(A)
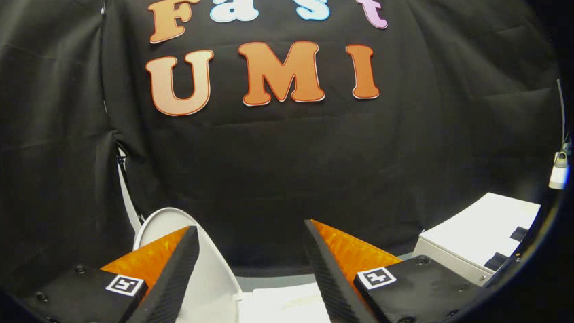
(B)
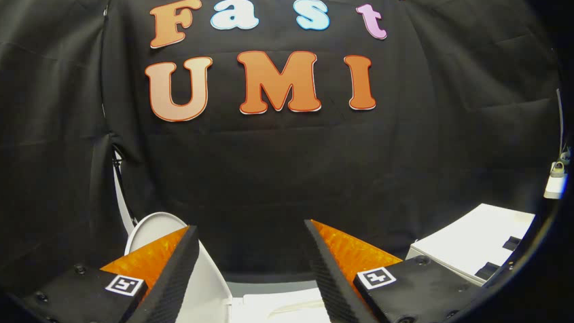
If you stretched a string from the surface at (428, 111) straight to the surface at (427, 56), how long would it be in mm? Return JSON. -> {"estimate_mm": 457}
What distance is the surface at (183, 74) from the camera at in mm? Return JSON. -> {"estimate_mm": 917}
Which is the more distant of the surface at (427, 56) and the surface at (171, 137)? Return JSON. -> {"estimate": "surface at (427, 56)"}
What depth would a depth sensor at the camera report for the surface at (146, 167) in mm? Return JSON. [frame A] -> {"estimate_mm": 1047}
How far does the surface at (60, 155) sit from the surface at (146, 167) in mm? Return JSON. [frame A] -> {"estimate_mm": 532}
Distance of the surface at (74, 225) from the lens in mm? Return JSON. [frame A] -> {"estimate_mm": 562}
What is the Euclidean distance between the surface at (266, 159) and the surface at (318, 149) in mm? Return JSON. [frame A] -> {"estimate_mm": 270}
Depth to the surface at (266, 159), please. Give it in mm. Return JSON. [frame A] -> {"estimate_mm": 1092}
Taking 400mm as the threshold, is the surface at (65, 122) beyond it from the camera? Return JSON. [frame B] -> {"estimate": true}
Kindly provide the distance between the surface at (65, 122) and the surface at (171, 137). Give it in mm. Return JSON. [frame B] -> {"estimate_mm": 546}
